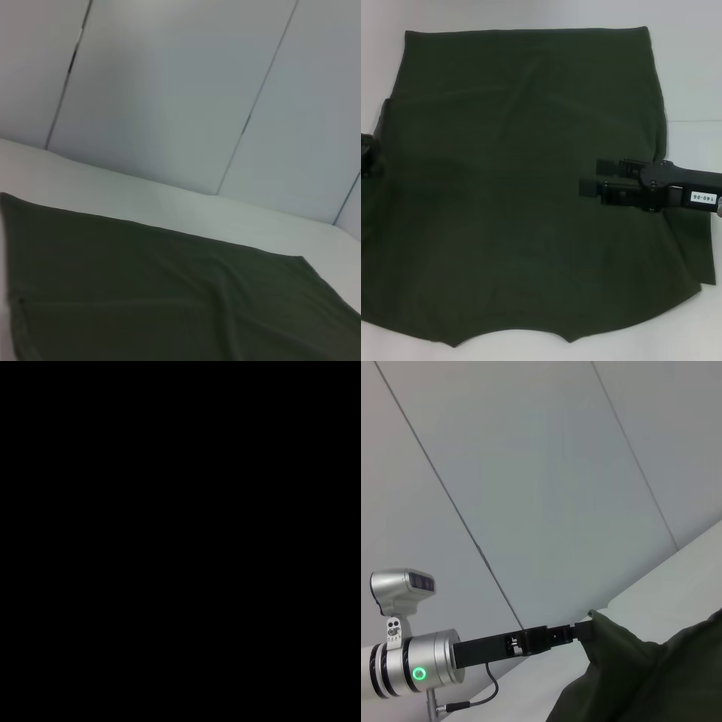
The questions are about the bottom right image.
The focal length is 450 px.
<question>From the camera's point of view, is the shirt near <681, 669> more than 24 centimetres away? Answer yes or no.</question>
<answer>yes</answer>
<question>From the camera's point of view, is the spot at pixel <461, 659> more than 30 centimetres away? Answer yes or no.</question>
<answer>yes</answer>
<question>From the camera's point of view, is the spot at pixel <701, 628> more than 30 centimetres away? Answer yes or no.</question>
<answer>yes</answer>
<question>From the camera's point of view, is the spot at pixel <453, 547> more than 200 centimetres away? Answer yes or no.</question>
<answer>no</answer>
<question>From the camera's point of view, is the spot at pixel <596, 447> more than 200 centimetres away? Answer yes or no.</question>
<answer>no</answer>
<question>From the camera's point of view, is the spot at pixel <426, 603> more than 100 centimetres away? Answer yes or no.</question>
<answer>no</answer>
